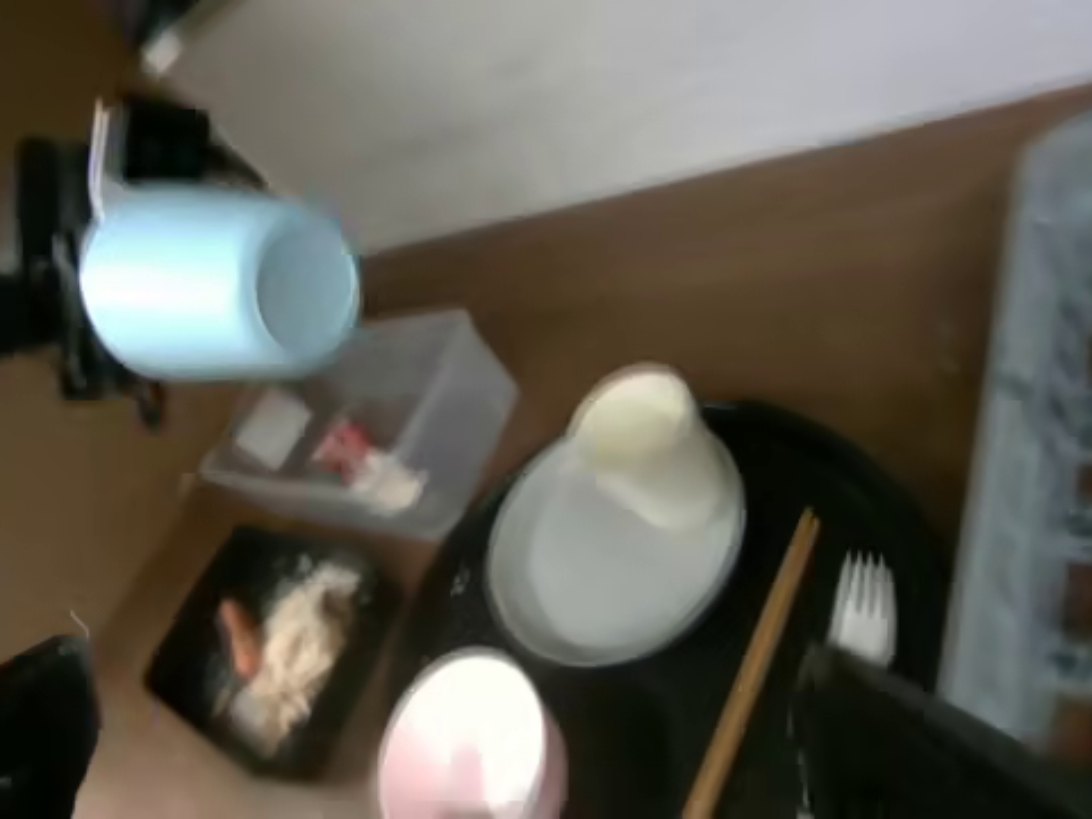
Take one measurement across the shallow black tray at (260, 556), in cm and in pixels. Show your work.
Real span: about 19.8 cm
Edge pixels: (220, 748), (323, 542)
Apparent span = sqrt((323 - 220)^2 + (748 - 542)^2) = 230 px
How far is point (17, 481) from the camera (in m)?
0.86
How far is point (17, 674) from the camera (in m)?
0.08
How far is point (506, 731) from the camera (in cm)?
44.1
